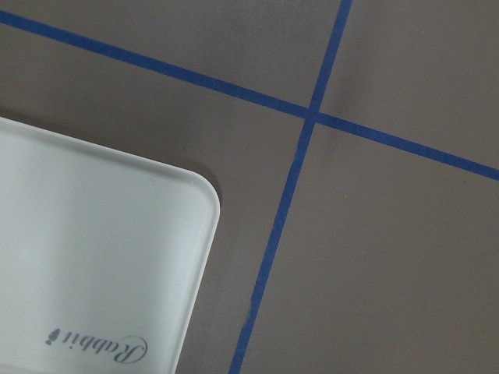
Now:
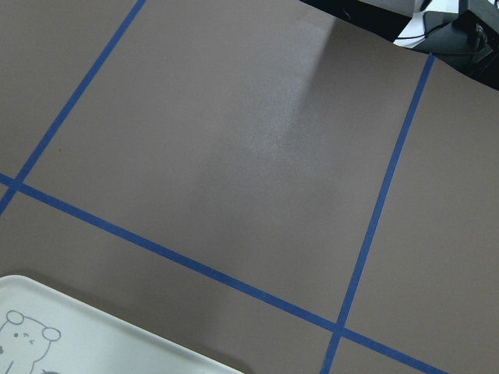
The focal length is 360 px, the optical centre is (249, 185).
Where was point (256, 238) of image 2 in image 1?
[197, 8]
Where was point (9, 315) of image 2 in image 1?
out of view
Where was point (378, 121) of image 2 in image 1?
out of view
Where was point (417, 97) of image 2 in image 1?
out of view
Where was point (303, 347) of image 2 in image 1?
[269, 139]
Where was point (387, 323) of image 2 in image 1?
[373, 102]
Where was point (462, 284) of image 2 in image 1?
[471, 45]
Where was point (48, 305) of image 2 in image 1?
out of view
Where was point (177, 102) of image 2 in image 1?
out of view
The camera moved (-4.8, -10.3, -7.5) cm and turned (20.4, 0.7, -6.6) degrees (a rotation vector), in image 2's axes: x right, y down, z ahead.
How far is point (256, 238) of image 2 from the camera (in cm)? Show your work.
Same point in image 1: (197, 8)
Lens distortion: small
Without the rotation = (197, 8) rotated by (-20.4, -0.7, 6.6) degrees = (210, 144)
Parallax in y = 144 - 238 = -94 px
Pixels from centre = 144 - 185 = -41 px
Depth = (focal length × move down - pixels from centre × move ahead) / parallax = (360 × (-10.3) - (-41) × (-7.5)) / (-94) = (-3708 - 307.5) / (-94) = -4015.5 / (-94) = 42.7 cm
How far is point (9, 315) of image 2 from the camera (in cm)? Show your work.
Same point in image 1: out of view, so can't triangulate
Depth by eye ≈ 37.0 cm
